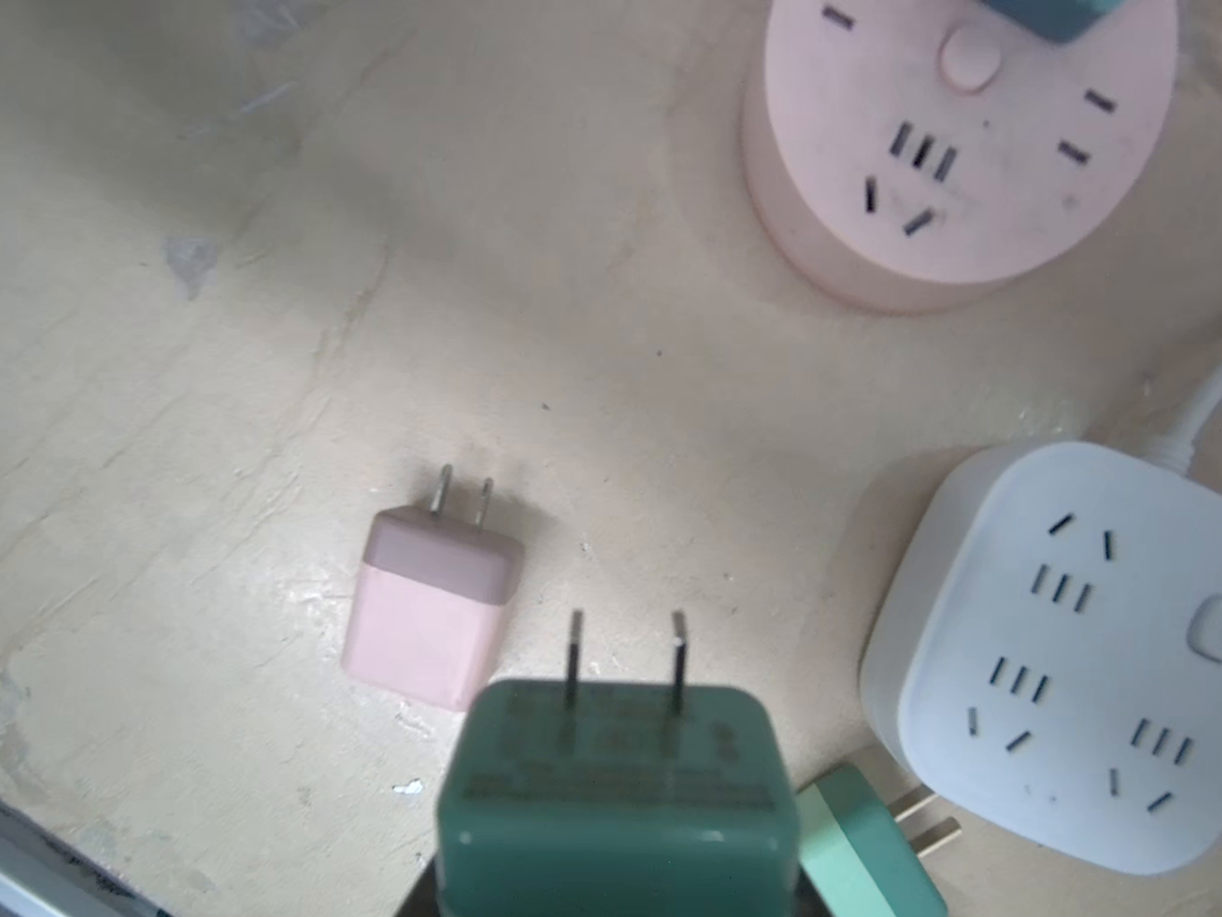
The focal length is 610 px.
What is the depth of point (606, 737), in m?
0.074
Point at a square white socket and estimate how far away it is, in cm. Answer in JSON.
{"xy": [1097, 659], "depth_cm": 15.9}
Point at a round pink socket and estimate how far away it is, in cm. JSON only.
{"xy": [960, 158], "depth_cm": 14.9}
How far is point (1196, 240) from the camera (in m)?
0.177
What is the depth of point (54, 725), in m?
0.198
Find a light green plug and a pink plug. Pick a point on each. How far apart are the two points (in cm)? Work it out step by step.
Light green plug: pixel (864, 864), depth ≈ 16.8 cm
Pink plug: pixel (428, 615), depth ≈ 16.5 cm
Difference across the image ≈ 13.7 cm
Depth difference = 16.8 − 16.5 = 0.3 cm
Total distance = √(difference across the image² + depth difference²) = √(13.7² + 0.3²) = 13.7 cm
